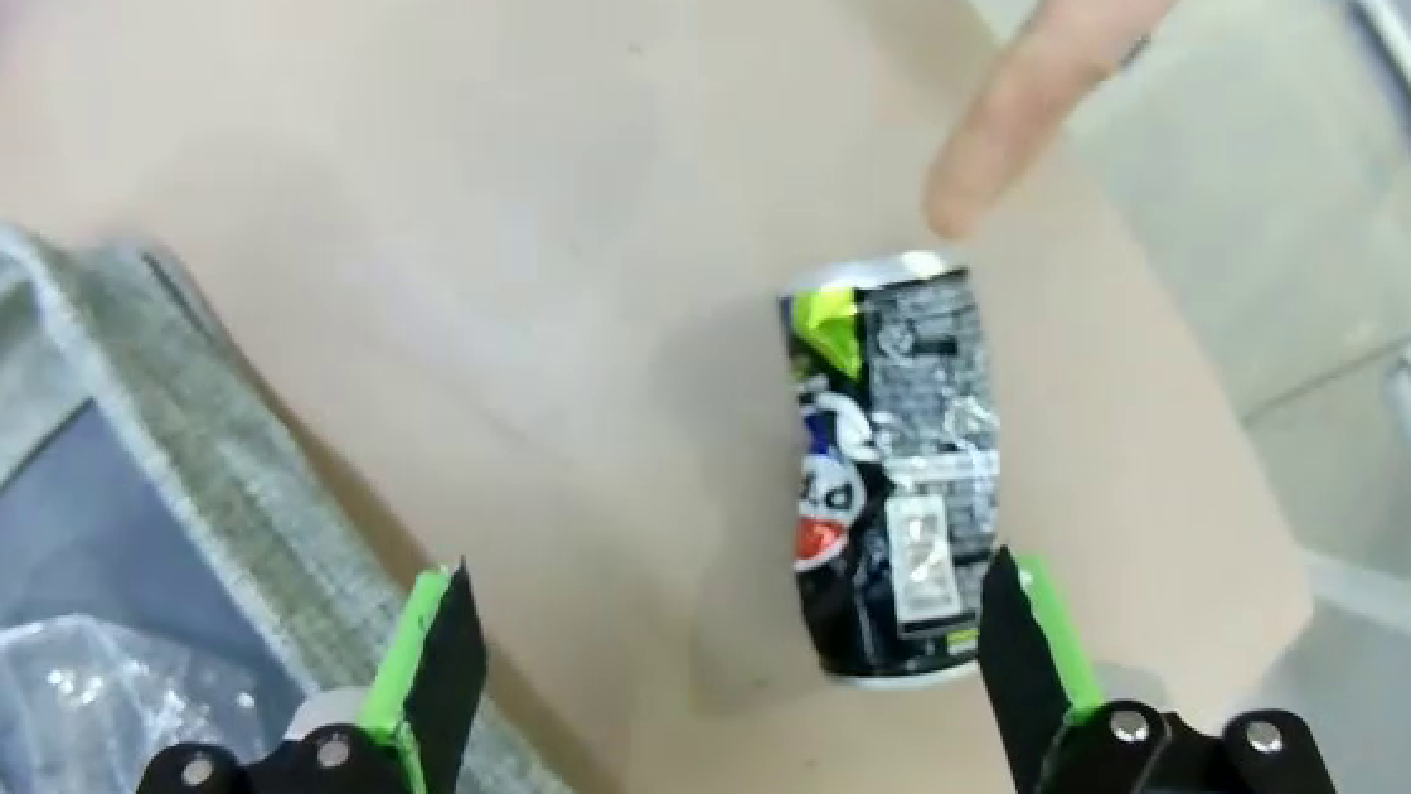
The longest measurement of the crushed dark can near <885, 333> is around 0.107 m.
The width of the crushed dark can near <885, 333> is 0.053 m.
